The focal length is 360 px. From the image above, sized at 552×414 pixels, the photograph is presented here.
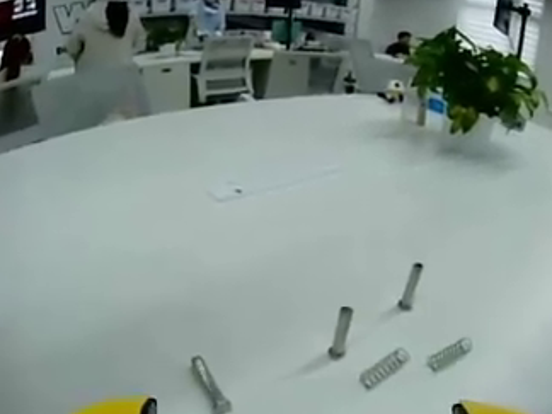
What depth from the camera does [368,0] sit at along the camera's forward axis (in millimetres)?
6451

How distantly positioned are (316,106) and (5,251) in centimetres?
102.4

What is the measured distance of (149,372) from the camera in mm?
288

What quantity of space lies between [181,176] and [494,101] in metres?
0.750

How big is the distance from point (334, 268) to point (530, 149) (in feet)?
3.548

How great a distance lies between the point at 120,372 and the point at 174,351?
5.7cm

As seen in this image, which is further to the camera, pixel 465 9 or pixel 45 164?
pixel 465 9

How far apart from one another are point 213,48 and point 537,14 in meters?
5.058

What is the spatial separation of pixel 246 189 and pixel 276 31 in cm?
405.8

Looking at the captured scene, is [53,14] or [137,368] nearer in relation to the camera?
[137,368]

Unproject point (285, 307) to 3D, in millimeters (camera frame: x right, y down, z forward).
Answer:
(9, 106, 371)

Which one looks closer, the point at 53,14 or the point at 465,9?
the point at 53,14

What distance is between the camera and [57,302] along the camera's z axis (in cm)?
35.5

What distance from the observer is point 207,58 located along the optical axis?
285.2 centimetres

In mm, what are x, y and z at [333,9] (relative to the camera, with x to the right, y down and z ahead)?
(977, -3763, 6034)

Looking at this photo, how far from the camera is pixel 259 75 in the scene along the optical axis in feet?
10.909

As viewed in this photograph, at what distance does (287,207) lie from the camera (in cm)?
56.6

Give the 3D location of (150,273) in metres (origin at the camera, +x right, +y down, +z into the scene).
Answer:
(-0.152, 0.077, 0.412)

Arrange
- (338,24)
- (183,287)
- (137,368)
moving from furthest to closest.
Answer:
(338,24) > (183,287) > (137,368)

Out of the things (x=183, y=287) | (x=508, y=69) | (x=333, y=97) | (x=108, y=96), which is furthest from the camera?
(x=333, y=97)

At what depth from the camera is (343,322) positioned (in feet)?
0.950

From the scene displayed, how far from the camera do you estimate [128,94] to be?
1.242m

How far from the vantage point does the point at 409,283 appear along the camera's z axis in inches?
13.93
